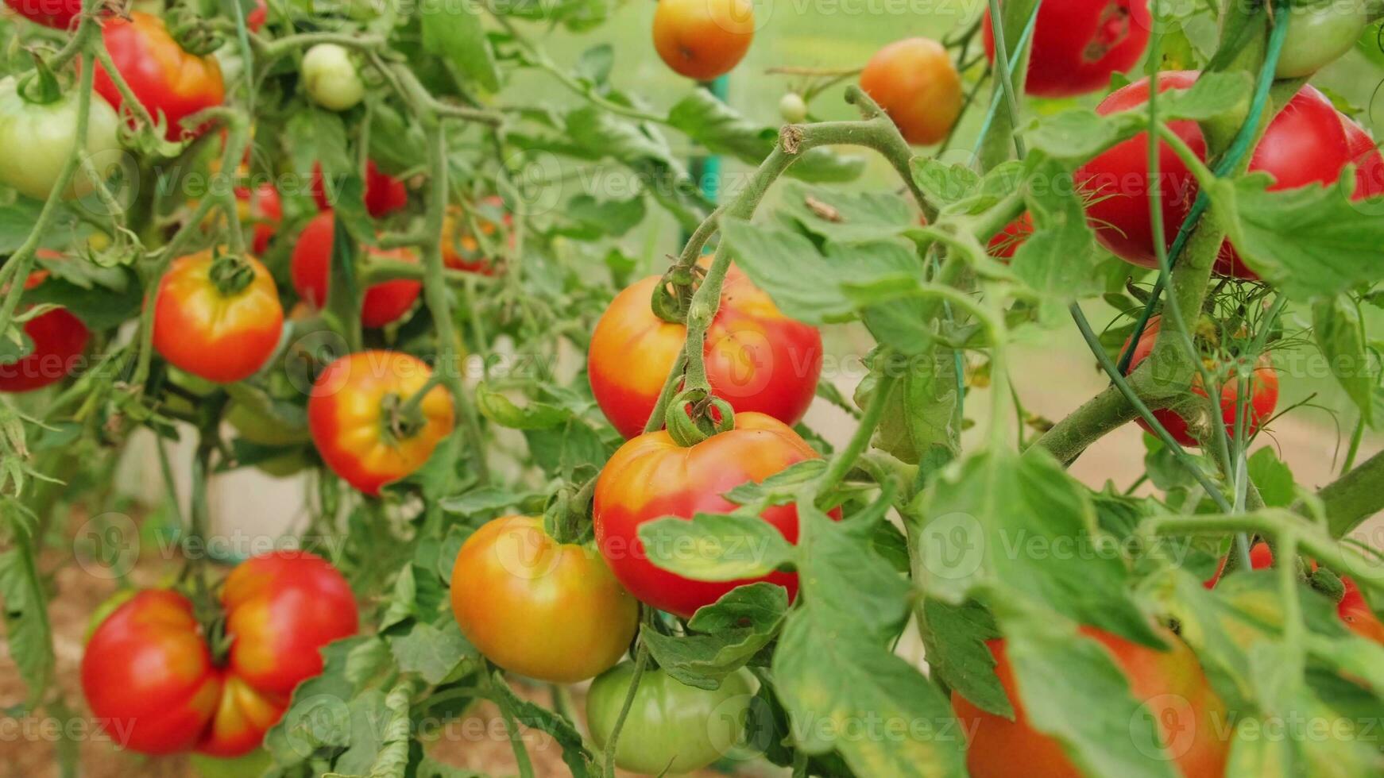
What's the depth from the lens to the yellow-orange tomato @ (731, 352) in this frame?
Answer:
12.9 in
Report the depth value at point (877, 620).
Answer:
9.2 in
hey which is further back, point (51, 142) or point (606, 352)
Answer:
point (51, 142)
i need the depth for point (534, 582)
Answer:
13.1 in
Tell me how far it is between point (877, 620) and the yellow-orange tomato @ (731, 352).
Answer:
4.5 in
